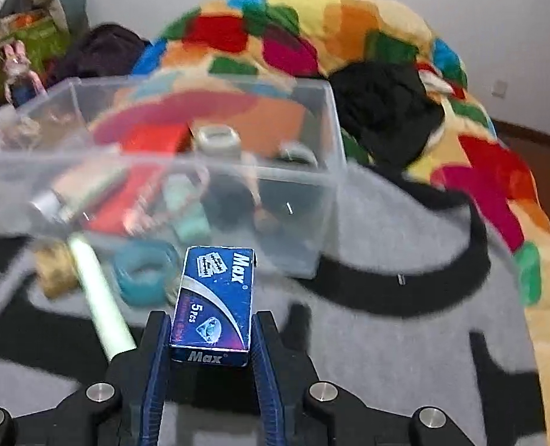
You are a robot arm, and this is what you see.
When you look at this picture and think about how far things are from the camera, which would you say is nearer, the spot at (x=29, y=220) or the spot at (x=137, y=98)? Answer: the spot at (x=29, y=220)
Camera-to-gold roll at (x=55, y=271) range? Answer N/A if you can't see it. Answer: 7.6 in
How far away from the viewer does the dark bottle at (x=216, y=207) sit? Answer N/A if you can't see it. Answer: N/A
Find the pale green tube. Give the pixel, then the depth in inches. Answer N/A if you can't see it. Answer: (x=102, y=300), 6.8 in
